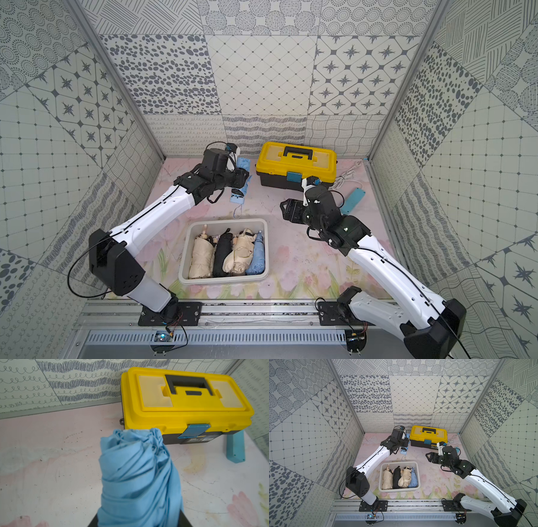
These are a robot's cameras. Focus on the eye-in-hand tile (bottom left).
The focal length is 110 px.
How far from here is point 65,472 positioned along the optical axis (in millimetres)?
326

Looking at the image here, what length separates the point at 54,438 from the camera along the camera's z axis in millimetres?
359

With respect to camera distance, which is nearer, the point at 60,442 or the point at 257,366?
the point at 60,442

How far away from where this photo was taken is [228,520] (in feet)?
1.101

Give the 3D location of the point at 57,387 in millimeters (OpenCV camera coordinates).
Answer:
(-251, -171, 361)

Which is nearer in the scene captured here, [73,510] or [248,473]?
[73,510]

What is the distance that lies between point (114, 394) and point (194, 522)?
1.652ft

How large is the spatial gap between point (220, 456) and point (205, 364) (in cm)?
38.9

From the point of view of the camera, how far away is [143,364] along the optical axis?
38.0 cm

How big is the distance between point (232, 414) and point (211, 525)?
0.305 meters

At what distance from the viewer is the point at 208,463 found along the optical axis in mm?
402

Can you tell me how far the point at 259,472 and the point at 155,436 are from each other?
0.598m

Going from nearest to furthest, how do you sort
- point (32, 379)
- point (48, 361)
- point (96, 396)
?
point (48, 361) < point (32, 379) < point (96, 396)

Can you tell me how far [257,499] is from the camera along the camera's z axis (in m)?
0.373

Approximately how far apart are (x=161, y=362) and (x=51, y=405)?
0.438 meters

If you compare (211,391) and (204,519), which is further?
(204,519)

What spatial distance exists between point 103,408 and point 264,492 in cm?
67.0

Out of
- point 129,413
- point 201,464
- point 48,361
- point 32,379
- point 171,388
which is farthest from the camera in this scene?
point 201,464

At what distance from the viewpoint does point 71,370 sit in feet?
1.081

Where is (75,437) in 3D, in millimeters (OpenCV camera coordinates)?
(-192, -19, 369)

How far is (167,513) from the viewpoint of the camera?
6.1 centimetres

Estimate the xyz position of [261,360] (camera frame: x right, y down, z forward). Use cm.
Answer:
(55.6, -33.8, 43.7)

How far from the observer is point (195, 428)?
260 mm
